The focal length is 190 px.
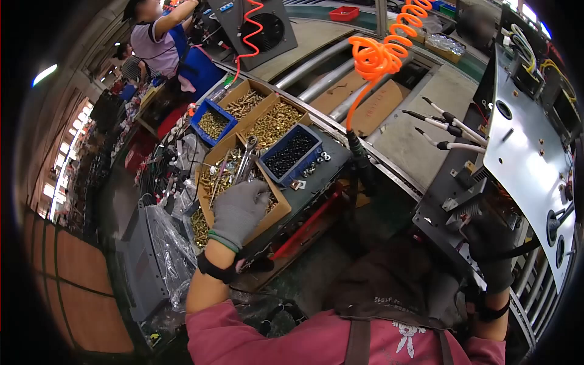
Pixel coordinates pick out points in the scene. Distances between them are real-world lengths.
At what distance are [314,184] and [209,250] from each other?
0.898 ft

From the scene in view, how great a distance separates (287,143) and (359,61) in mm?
284

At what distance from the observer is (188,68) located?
71.1cm

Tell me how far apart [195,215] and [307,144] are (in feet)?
1.202

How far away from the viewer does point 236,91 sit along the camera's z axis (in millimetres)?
578

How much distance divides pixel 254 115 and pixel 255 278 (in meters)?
0.703

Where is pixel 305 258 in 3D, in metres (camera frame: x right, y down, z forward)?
(0.016, 0.481, 1.107)

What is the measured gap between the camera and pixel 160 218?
0.406 meters

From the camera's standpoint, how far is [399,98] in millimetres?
643

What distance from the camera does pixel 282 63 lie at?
0.709 m

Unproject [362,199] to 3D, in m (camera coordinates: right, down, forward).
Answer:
(0.341, 0.097, 1.032)

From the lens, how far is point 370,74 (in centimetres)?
24.4

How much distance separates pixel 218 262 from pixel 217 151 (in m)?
0.342

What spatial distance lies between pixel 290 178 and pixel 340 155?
13.4 cm

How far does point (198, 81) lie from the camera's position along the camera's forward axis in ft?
2.473

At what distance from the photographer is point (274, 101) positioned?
1.712 feet

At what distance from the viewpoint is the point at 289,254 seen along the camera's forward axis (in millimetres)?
773

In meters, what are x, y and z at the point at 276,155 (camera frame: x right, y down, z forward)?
(-0.066, -0.066, 0.464)
